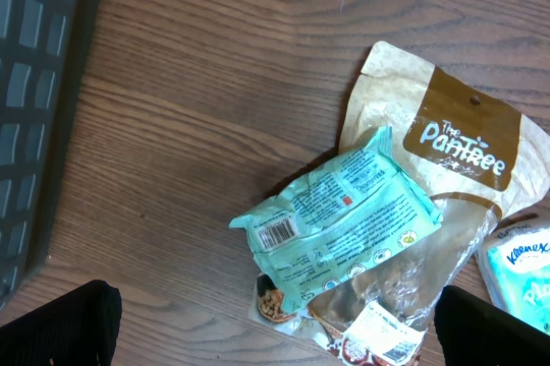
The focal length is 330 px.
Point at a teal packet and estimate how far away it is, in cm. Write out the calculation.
Location: (352, 211)
Opposite edges: (261, 269), (409, 178)
Size in the image = √((409 − 261)² + (269 − 178)²) = 174 px
Actual size ≈ 11.5 cm
Depth = focal length × actual size / size in the image = 330 × 11.5 / 174 = 21.8 cm
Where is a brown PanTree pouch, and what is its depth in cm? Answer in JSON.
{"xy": [475, 153], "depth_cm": 20.6}
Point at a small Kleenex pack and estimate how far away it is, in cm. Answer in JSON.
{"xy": [523, 254], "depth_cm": 22.1}
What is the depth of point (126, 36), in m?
0.26
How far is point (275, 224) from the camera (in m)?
0.22
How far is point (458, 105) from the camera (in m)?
0.21
